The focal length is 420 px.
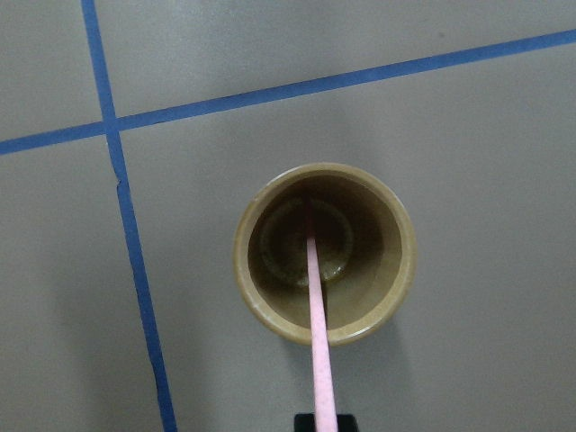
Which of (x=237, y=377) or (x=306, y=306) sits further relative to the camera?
(x=237, y=377)

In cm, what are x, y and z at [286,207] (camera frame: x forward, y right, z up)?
(30.0, -0.2, 0.5)

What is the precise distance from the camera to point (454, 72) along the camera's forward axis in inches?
12.57

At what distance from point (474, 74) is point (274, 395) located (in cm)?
28.9

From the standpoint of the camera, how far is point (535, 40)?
0.32m

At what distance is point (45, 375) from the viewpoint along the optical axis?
31.0 cm

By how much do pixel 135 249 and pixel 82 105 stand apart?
11.5 cm

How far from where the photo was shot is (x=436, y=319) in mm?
317

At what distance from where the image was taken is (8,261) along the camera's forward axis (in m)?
0.31

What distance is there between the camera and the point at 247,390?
1.031ft

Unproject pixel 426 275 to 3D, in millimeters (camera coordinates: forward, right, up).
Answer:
(317, 104, -47)

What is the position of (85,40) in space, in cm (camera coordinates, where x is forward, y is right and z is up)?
(31.3, -15.4, 13.1)

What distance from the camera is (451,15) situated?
0.32 meters

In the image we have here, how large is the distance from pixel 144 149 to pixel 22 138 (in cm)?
9.2

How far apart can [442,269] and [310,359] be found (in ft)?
0.40

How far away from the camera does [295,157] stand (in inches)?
12.45

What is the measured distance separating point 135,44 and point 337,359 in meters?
0.28

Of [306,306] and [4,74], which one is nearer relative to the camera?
[306,306]

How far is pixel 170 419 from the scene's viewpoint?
1.025 feet

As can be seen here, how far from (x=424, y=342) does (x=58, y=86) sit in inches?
13.29
